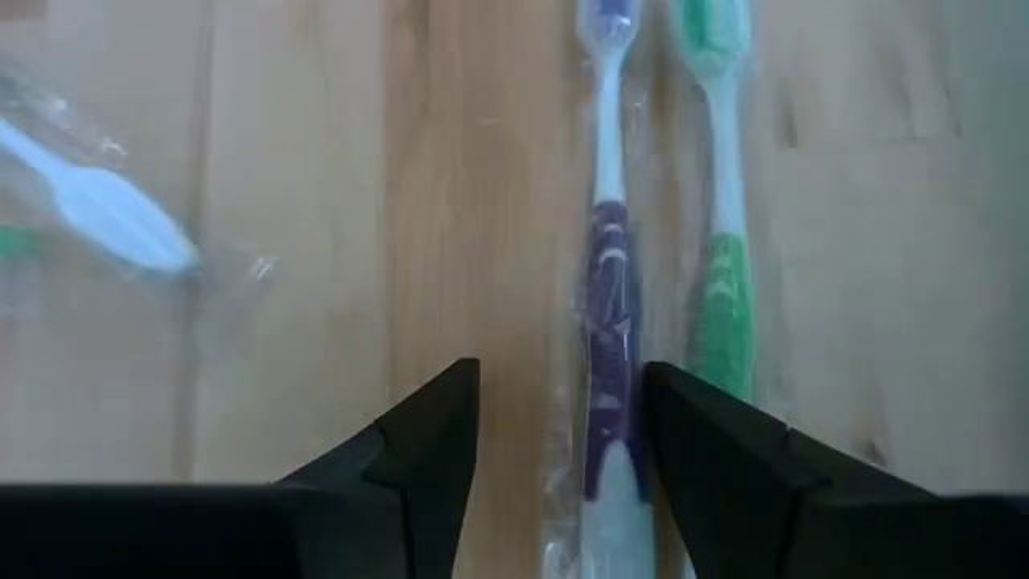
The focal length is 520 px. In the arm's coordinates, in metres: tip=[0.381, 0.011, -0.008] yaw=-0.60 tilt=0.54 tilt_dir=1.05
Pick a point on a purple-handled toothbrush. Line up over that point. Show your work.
Purple-handled toothbrush: at (611, 282)
Where the gripper would land: (565, 380)
Offset right in the picture: about 0.009 m
Offset up in the picture: about 0.020 m
Picture right, in the arm's axes = (cos(yaw), sin(yaw)) = (cos(-0.60), sin(-0.60)) = (0.825, -0.565)
Picture up, in the arm's axes = (-sin(yaw), cos(yaw)) = (0.565, 0.825)
Move = offset right * picture right + offset up * picture up = 0.009 * (0.825, -0.565) + 0.020 * (0.565, 0.825) = (0.019, 0.011) m
Goal = tip + move = (0.381, 0.011) + (0.019, 0.011) = (0.400, 0.022) m
Length of the move = sqrt(0.019^2 + 0.011^2) = 0.022 m
Lined up before moving (within 0.02 m)? 0.022 >= 0.02, so no
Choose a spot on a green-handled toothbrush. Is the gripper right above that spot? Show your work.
Green-handled toothbrush: at (721, 290)
Where the gripper would land: (565, 380)
Offset right in the picture: about 0.032 m
Offset up in the picture: about 0.018 m
Picture right, in the arm's axes = (cos(yaw), sin(yaw)) = (cos(-0.60), sin(-0.60)) = (0.825, -0.565)
Picture up, in the arm's axes = (-sin(yaw), cos(yaw)) = (0.565, 0.825)
Move = offset right * picture right + offset up * picture up = 0.032 * (0.825, -0.565) + 0.018 * (0.565, 0.825) = (0.037, -0.003) m
Goal = tip + move = (0.381, 0.011) + (0.037, -0.003) = (0.418, 0.008) m
Length of the move = sqrt(0.037^2 + (-0.003)^2) = 0.037 m
Lined up (within 0.02 m)? 0.037 >= 0.02, so no
